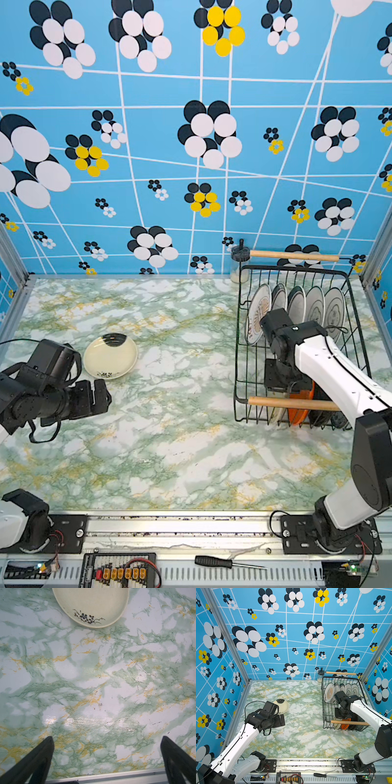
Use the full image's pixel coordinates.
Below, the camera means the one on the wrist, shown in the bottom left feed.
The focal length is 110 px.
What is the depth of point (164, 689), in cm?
29.4
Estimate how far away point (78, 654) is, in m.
0.233
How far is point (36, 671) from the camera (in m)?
0.216
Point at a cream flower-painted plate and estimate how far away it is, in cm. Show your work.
Location: (92, 604)
Edge pixels: (61, 608), (124, 608)
Apparent size = 124 - 61 = 63 px
Real size ≈ 13.1 cm
Depth = focal length * real size / apparent size = 110 * 13.1 / 63 = 22.9 cm
